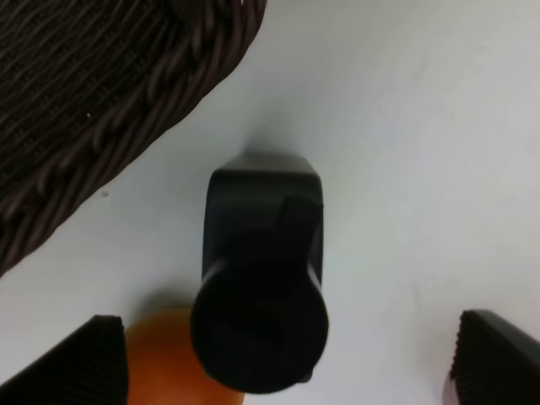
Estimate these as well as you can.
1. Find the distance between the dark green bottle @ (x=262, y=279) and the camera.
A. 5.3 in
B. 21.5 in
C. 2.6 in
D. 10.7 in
A
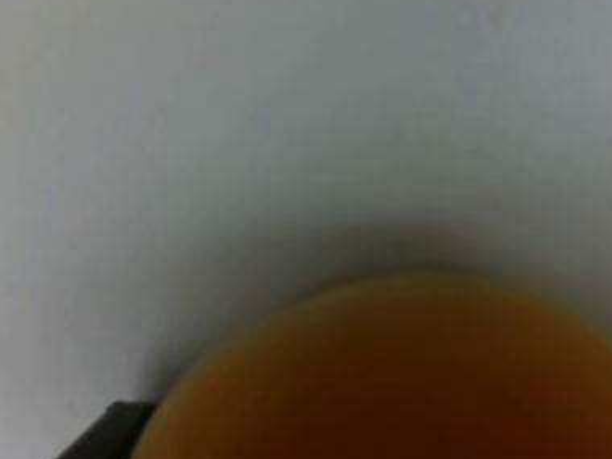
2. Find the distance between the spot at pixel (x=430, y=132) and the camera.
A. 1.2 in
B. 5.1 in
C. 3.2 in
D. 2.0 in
B
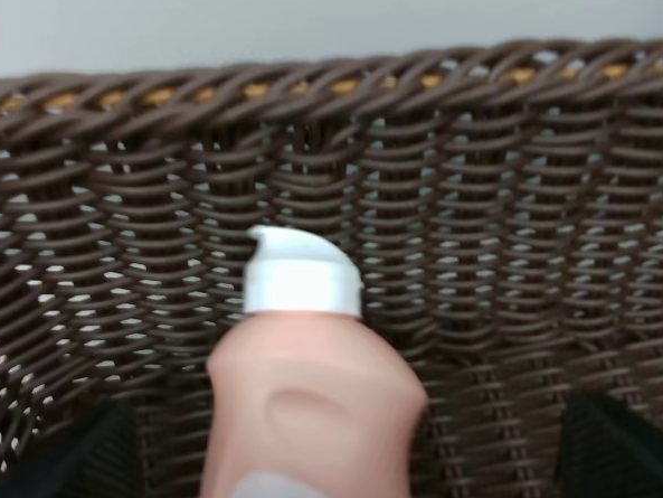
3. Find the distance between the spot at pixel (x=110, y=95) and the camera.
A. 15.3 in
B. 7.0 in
B
